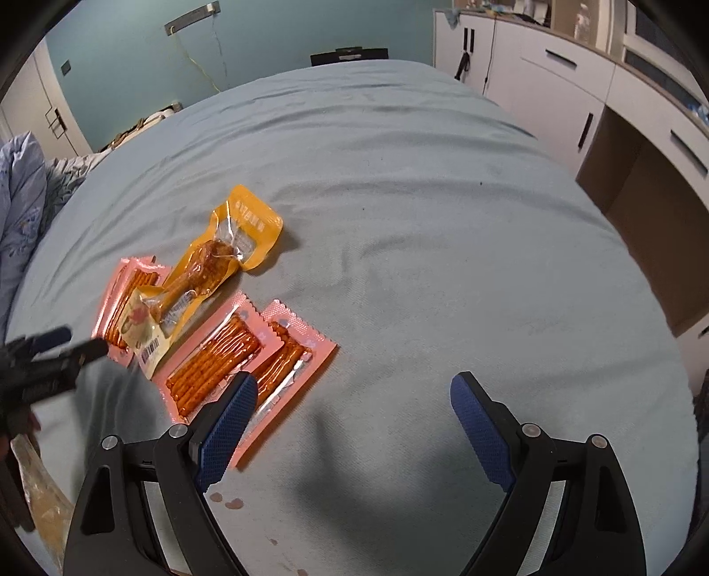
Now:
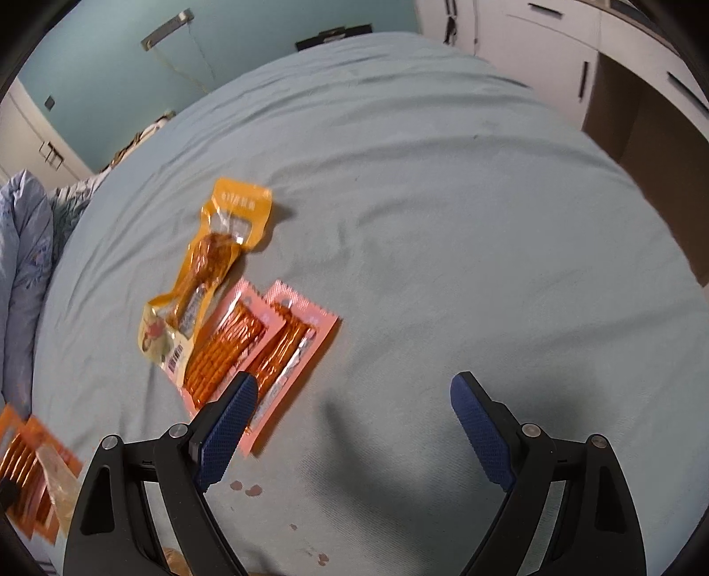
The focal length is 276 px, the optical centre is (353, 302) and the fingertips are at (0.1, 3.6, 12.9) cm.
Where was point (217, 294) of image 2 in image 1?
[205, 304]
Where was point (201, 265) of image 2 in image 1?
[196, 271]
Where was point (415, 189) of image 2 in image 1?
[420, 227]
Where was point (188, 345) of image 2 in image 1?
[165, 343]
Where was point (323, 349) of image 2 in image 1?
[318, 373]
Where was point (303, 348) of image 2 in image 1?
[299, 370]
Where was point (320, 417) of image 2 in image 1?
[311, 437]
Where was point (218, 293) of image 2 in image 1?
[205, 304]
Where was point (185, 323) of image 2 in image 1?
[167, 321]
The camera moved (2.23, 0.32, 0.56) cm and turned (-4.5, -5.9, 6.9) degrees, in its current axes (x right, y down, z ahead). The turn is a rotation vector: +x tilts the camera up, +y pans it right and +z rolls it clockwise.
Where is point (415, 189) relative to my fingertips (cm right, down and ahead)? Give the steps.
Match in image 1: (420, 227)
Lens distortion: too large to triangulate
Depth ≈ 23.3 cm
Right of the camera ≈ 5.7 cm
Down from the camera ≈ -10.4 cm
From the fingertips = (right, down, depth) − fingertips = (5.7, -10.4, 23.3) − (0.1, 3.6, 12.9) = (5.6, -14.0, 10.4) cm
If I closed now, would that point be between the fingertips? no
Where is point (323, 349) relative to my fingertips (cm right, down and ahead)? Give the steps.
Match in image 1: (318, 373)
Lens distortion: small
Without the rotation = (318, 373) rotated by (4.5, 5.9, -6.9) degrees = (354, 352)
Parallax in x = 354 − 323 = 31 px
Pixels from centre = 354 − 353 = 1 px
Depth = (focal length × move right − pixels from centre × move ahead) ÷ parallax = (276 × 2.23 − 1 × 0.56) ÷ 31 = (615.48 − 0.56) ÷ 31 = 614.92 ÷ 31 = 19.8 cm
Right of the camera = (x − centre x) × depth ÷ focal length = (323 − 353) × 19.8 ÷ 276 = -2.2 cm
Down from the camera = (y − centre y) × depth ÷ focal length = (349 − 302) × 19.8 ÷ 276 = 3.4 cm
From the fingertips = (right, down, depth) − fingertips = (-2.2, 3.4, 19.8) − (0.1, 3.6, 12.9) = (-2.3, -0.2, 6.9) cm
If I closed now, would that point be between the fingertips? no
